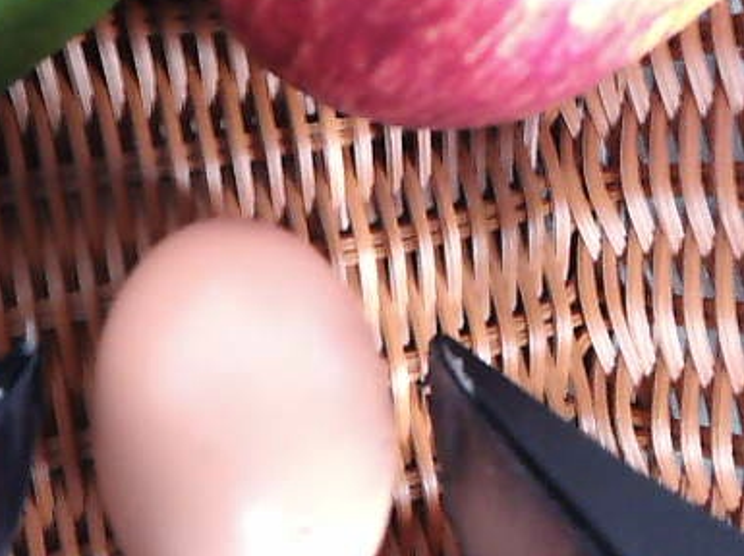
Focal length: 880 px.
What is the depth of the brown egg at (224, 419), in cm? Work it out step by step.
True size ≈ 4.2 cm
Edge pixels: (93, 419), (391, 419)
Size in pixels = 391 - 93 = 298 px
Depth = focal length · true size / size in pixels = 880 · 4.2 / 298 = 12.4 cm
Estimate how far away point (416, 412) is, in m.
0.158
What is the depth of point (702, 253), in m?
0.139
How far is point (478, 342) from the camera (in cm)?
15.7
